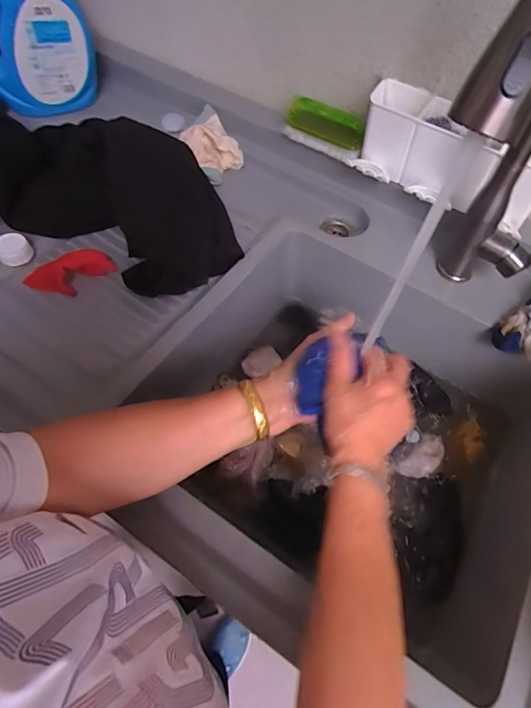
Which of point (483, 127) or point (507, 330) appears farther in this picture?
point (507, 330)

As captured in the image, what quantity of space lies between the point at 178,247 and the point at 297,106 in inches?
11.20

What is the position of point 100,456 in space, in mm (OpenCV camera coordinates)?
(-133, 83, 362)

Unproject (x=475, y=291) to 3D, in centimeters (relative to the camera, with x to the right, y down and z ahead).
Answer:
(30.5, -9.2, 58.1)

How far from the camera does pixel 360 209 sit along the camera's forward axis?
0.669 m

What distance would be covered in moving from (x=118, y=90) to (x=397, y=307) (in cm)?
66.9

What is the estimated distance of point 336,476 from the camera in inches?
14.44

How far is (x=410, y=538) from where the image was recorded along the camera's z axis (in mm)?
534

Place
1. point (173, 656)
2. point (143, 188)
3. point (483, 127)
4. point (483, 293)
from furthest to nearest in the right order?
point (143, 188), point (483, 293), point (173, 656), point (483, 127)

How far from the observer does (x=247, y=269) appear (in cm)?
59.8

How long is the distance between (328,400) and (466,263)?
1.056ft

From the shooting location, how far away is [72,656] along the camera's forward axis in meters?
0.213

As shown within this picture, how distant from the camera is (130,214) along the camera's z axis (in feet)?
2.037

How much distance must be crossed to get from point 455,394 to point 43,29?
85.7 centimetres

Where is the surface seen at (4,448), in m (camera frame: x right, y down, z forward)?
(-0.183, 0.066, 0.319)

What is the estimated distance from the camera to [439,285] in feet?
1.933

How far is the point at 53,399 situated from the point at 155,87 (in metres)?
0.625

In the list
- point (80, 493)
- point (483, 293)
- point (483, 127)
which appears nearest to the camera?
point (483, 127)

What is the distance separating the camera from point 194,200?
24.45 inches

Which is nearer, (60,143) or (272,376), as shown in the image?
(272,376)

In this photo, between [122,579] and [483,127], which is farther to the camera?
[122,579]

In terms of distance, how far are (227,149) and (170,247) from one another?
23.2 centimetres

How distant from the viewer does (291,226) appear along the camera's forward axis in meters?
0.643
